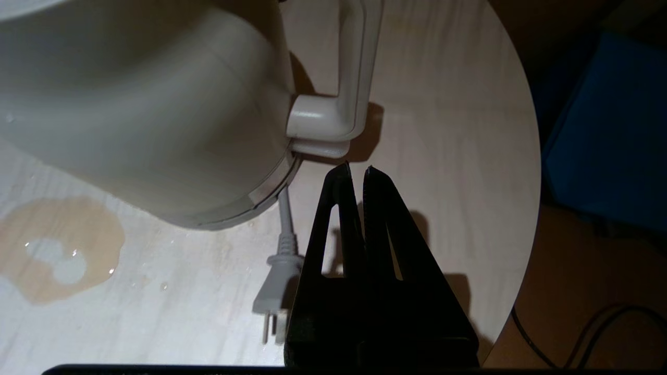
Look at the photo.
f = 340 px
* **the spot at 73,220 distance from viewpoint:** 0.255 meters
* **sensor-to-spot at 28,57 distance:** 0.086 meters
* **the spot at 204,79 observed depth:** 0.121 meters
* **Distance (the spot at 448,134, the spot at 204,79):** 0.205 meters
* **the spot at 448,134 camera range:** 0.271 meters
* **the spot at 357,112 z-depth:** 0.175 meters
